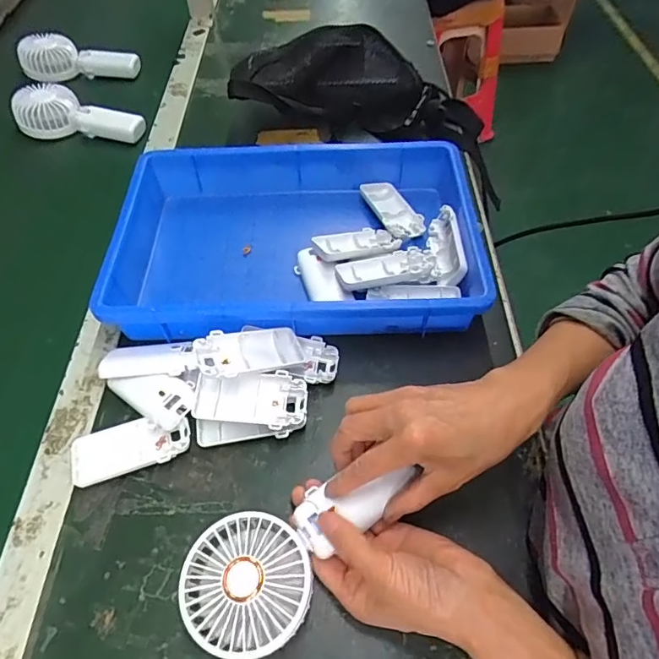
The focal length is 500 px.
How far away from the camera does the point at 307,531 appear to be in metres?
0.35

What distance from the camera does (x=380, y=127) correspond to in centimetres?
72.0

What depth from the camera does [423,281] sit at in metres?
0.52

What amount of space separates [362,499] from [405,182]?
40.7cm

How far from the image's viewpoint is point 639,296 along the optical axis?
396 mm

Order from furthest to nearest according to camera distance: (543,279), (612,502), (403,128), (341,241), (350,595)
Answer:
(543,279) → (403,128) → (341,241) → (350,595) → (612,502)

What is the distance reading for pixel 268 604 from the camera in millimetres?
322

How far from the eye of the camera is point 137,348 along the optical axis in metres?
0.47

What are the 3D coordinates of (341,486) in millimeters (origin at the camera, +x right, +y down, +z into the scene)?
(8, 109, 345)

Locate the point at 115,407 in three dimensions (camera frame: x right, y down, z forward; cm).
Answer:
(-19.7, 7.2, 45.7)

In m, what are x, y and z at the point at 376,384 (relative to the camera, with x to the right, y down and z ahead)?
(0.045, 0.053, 0.473)

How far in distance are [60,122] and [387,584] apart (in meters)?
0.77

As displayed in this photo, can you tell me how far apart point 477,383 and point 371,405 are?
0.255 feet

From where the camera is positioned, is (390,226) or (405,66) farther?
(405,66)

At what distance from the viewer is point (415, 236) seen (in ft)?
1.88

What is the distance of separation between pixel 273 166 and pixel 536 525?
0.47m

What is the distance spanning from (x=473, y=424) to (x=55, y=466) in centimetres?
34.5

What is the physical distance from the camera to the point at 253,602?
12.69 inches

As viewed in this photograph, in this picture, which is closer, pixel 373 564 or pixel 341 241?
pixel 373 564

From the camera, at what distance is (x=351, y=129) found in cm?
71.8

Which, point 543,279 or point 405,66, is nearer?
point 405,66

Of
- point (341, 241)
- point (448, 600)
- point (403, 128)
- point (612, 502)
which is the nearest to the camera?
point (612, 502)

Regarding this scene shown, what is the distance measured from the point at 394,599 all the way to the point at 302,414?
16.8cm
